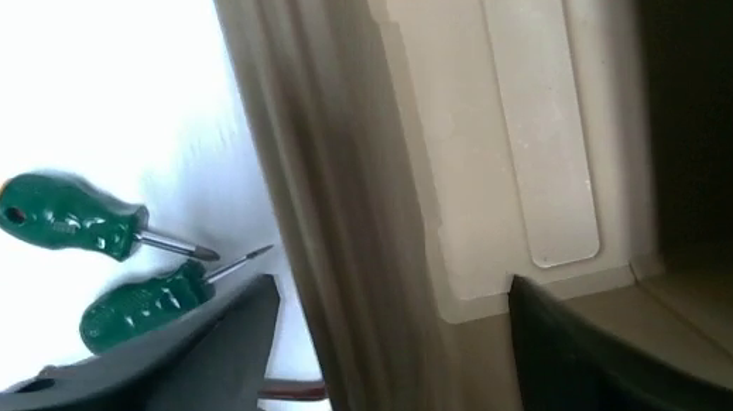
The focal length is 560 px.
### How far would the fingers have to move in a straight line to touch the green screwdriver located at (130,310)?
Around 168 mm.

